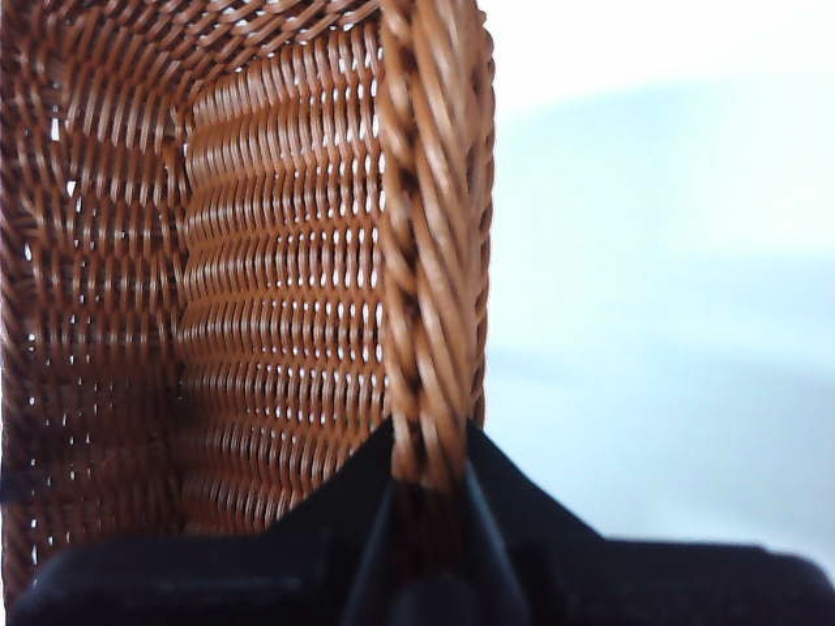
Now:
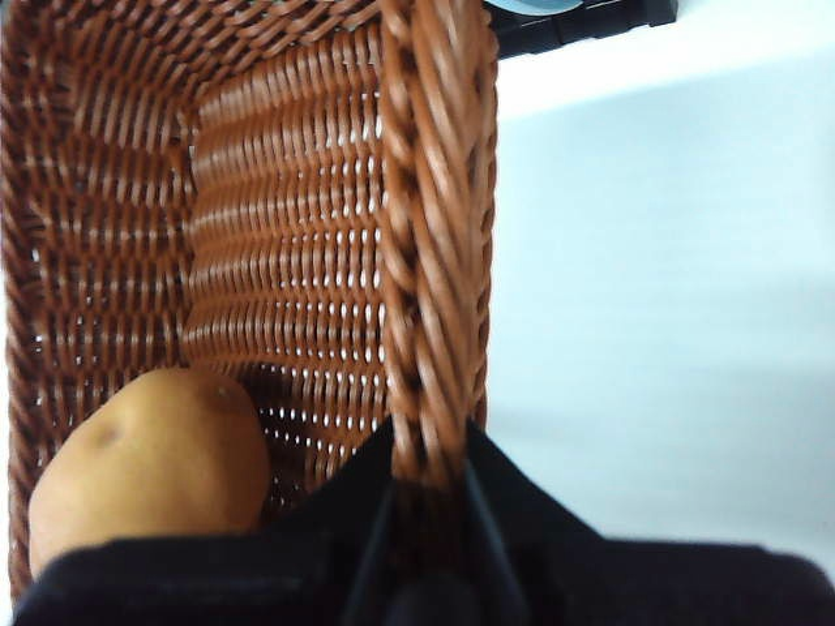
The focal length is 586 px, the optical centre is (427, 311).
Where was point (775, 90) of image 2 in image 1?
out of view
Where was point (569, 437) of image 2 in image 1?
[662, 361]
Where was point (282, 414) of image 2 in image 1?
moved
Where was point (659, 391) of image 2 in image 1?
[774, 322]
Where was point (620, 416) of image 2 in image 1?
[725, 344]
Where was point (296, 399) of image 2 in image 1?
moved
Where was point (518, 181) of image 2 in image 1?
[625, 78]
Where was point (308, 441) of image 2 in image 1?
moved
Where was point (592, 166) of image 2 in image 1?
[718, 67]
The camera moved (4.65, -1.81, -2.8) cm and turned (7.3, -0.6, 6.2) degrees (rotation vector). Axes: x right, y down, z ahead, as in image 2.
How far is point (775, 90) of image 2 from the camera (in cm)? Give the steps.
Same point in image 1: out of view, so can't triangulate
Depth by eye ≈ 32.0 cm
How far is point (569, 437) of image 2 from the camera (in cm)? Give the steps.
Same point in image 1: (662, 361)
Lens distortion: small
With the camera's turn undone = (662, 361) rotated by (-7.3, 0.6, -6.2) degrees = (681, 411)
Parallax in x = 681 - 569 = 112 px
Pixels from centre = 681 - 427 = 254 px
Depth = (focal length × move right - pixels from centre × move ahead) / parallax = (586 × 4.65 - 254 × (-2.8)) / 112 = (2724.9 - (-711.2)) / 112 = 3436.1 / 112 = 30.7 cm
